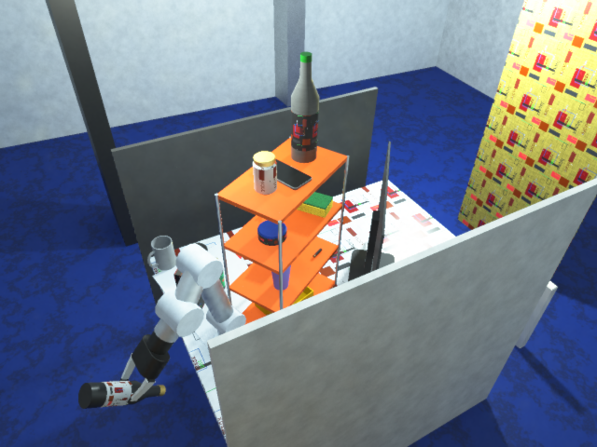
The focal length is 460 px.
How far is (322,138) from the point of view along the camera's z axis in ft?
6.94

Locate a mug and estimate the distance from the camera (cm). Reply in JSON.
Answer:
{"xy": [162, 255], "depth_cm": 170.6}

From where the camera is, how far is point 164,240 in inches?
69.10

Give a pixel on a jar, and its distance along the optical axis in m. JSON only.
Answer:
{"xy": [265, 172], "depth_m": 1.157}

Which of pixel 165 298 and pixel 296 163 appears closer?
pixel 165 298

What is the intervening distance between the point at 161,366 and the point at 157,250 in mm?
616

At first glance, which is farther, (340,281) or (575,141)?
(575,141)

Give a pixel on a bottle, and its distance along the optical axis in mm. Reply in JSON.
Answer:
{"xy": [114, 393], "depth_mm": 1154}

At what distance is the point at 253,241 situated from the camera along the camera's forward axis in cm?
133.7

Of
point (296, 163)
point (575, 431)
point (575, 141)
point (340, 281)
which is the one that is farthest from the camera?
point (575, 141)

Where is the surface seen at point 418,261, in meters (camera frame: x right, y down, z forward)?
(0.277, 0.087, 1.068)

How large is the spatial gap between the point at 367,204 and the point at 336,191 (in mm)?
316

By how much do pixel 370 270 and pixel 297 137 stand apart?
667mm

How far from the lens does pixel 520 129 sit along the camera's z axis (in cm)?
242.3

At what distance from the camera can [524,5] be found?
2.19 meters

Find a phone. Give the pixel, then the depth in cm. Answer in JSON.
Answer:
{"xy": [291, 176], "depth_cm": 126.1}

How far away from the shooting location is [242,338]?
90.8 cm

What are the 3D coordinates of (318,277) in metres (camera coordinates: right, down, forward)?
(0.075, 0.203, 1.721)

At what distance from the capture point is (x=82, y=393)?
113.2 cm

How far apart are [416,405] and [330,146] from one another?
1.17 m

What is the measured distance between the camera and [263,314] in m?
1.59
